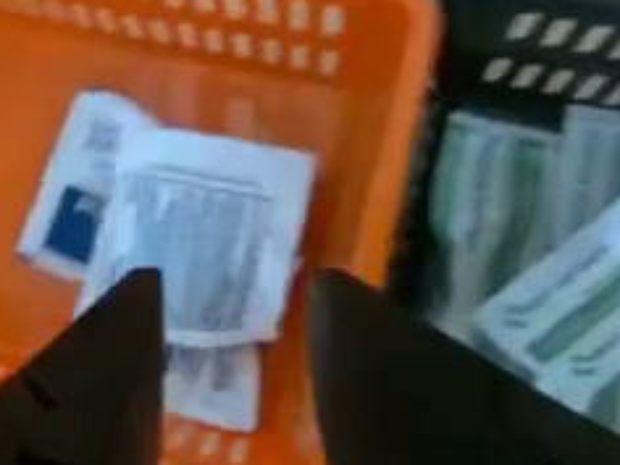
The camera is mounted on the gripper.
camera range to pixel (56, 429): 6 centimeters
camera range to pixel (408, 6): 16 centimeters
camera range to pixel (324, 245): 21 centimeters
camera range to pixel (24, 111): 21 centimeters
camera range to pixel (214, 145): 20 centimeters
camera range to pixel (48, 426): 6 centimeters
